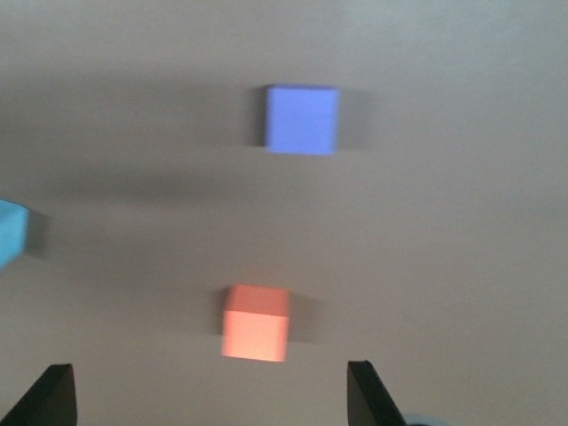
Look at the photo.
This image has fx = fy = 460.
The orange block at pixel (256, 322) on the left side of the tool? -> No.
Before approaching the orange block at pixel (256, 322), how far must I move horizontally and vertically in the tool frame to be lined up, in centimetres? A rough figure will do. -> 3 right / 11 down
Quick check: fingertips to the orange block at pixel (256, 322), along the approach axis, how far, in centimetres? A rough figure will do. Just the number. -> 34
